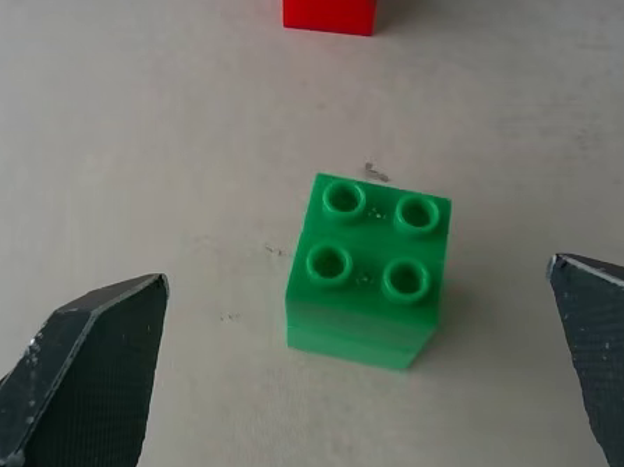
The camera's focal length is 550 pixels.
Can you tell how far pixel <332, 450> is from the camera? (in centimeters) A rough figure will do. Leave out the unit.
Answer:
13
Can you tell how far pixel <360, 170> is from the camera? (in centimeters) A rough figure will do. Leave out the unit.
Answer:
16
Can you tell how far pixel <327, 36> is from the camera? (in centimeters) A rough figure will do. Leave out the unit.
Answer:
19
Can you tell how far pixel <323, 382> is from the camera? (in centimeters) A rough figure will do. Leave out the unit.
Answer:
13
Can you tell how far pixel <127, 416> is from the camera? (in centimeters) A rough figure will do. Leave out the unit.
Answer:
8
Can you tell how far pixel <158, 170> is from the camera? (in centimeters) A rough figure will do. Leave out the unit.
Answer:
16
